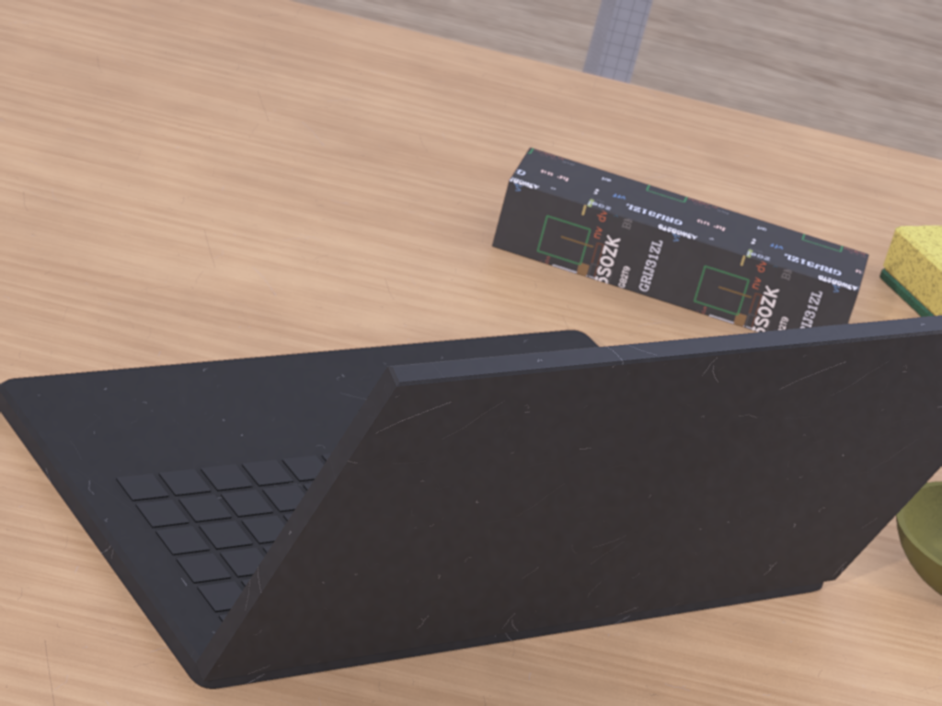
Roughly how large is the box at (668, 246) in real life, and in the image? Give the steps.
Real span ≈ 18.3 cm
Edge pixels: (505, 195), (854, 305)
Span in the image = √((854 - 505)² + (305 - 195)²) = 366 px
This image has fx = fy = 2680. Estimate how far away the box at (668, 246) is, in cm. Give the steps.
Depth = focal length × real span / span in the image = 2680 × 18.3 / 366 = 134.0 cm
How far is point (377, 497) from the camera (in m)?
0.909
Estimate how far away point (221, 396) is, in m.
1.150
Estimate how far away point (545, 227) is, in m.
1.353
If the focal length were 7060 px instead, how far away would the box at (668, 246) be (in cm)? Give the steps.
Depth = focal length × real span / span in the image = 7060 × 18.3 / 366 = 353.0 cm
